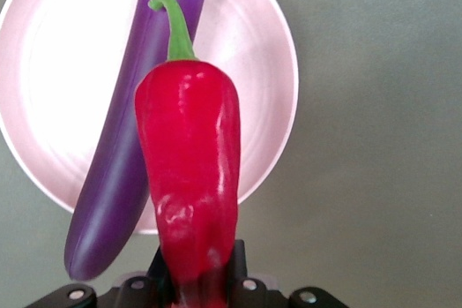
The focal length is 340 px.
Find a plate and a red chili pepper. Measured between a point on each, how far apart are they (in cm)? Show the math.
Plate: pixel (54, 86), depth ≈ 23.7 cm
Red chili pepper: pixel (191, 184), depth ≈ 13.1 cm
Difference in the image plane ≈ 11.9 cm
Depth difference = 23.7 - 13.1 = 10.6 cm
Total distance = sqrt(difference in the image plane^2 + depth difference^2) = sqrt(11.9^2 + 10.6^2) = 15.9 cm
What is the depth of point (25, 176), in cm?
25.7
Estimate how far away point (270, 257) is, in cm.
27.1
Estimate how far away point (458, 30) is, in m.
0.243
